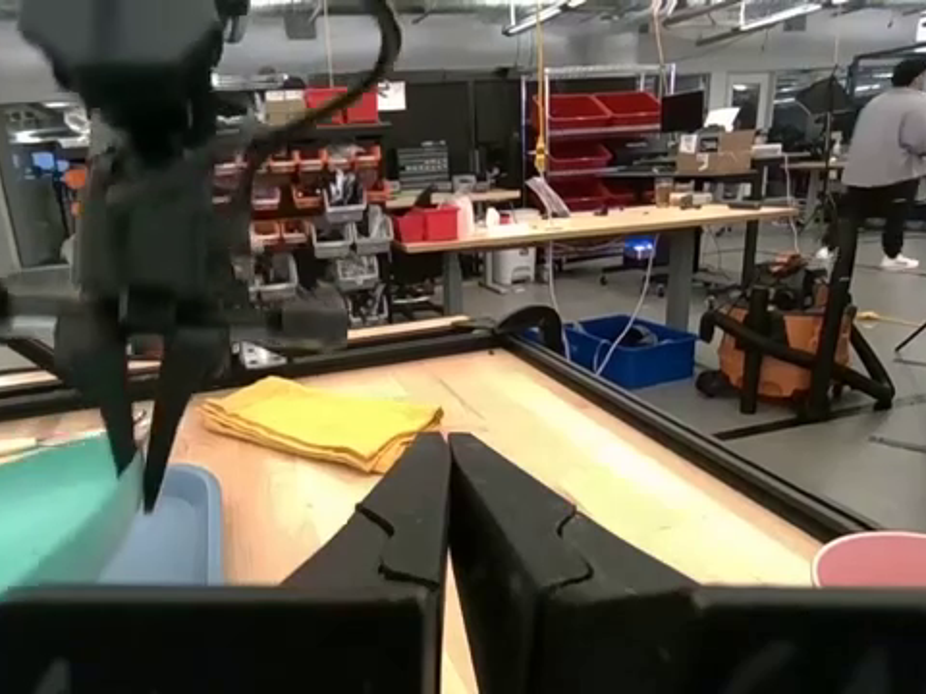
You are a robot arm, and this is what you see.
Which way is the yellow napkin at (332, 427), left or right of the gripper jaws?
left
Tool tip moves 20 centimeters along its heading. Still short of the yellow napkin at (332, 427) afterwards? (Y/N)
Y
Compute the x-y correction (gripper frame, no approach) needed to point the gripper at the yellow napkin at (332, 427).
5.4 centimeters left, then 20.0 centimeters down
